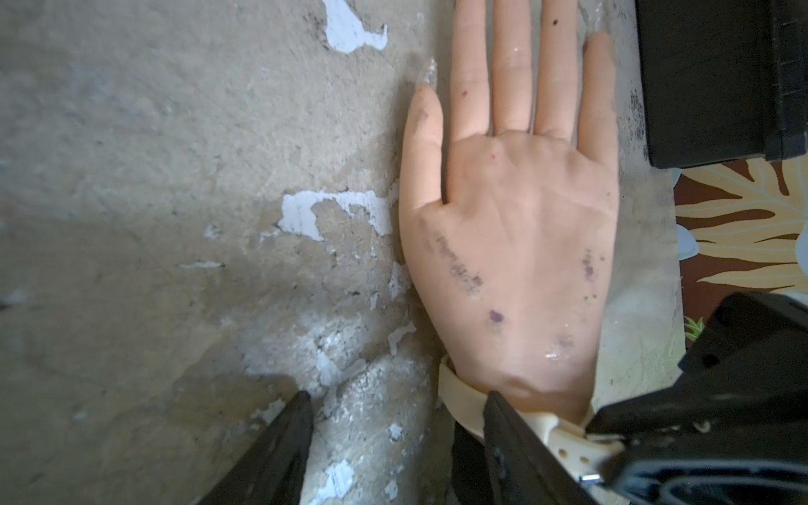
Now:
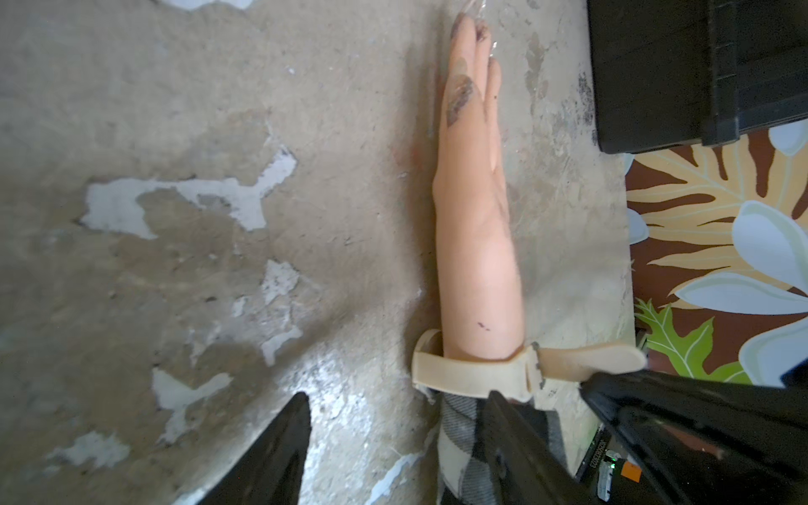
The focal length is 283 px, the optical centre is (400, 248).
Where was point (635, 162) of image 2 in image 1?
[683, 176]
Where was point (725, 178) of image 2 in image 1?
[786, 193]
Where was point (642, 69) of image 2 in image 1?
[698, 85]
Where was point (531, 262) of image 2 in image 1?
hidden
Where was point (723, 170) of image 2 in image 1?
[783, 185]
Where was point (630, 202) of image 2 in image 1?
[679, 217]
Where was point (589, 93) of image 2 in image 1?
[640, 109]
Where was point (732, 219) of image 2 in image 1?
[796, 235]
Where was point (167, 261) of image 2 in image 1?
[328, 260]
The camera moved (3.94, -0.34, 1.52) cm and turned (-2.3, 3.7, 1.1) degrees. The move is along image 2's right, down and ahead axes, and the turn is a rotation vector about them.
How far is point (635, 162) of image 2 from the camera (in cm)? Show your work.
In image 1: (683, 176)
Lens distortion: small
Corrected for the turn = (683, 176) rotated by (2.3, -3.7, -1.1) degrees = (650, 163)
Shift in x = 650 - 635 = 15 px
Pixels from centre = 650 - 400 = 250 px
Depth = (focal length * move right - pixels from centre * move ahead) / shift = (283 * 3.94 - 250 * 1.52) / 15 = (1115.02 - 380) / 15 = 735.02 / 15 = 49.0 cm
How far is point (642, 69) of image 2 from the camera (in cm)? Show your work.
In image 1: (698, 85)
Lens distortion: small, but non-square pixels can throw off triangulation
Estimated depth: about 31.2 cm
